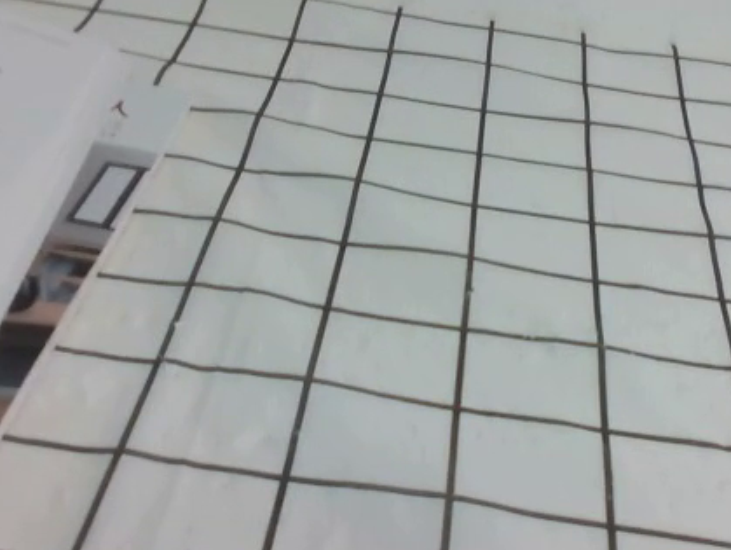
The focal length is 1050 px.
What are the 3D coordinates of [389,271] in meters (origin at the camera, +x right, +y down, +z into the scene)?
(0.009, -0.001, 0.393)

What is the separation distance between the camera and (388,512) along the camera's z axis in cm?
30.4

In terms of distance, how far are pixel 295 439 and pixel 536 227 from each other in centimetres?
15.3

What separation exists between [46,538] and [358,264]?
155 millimetres

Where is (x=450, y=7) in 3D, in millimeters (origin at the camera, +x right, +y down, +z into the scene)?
(45, -139, 566)

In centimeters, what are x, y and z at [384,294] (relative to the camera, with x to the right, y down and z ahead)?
(0.7, 0.7, 38.2)

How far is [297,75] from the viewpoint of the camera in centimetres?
50.1

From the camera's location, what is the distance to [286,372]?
345 millimetres

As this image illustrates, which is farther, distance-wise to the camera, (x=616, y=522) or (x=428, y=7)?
(x=428, y=7)

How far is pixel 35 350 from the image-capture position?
1.118 ft

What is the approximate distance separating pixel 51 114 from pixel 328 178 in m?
0.111

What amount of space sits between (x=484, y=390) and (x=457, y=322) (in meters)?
0.034

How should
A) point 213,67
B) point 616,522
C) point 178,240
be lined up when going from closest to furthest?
1. point 616,522
2. point 178,240
3. point 213,67

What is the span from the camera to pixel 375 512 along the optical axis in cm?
30.3

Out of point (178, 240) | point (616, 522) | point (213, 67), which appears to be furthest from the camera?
point (213, 67)

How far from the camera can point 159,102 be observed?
46.8 cm

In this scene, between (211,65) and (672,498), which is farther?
(211,65)

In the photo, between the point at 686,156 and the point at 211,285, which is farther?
the point at 686,156

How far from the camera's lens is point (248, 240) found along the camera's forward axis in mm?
399

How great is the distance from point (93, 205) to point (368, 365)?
0.417 ft

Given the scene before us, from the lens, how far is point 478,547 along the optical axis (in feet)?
0.973

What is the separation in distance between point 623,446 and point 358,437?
0.281 ft

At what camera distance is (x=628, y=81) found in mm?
530
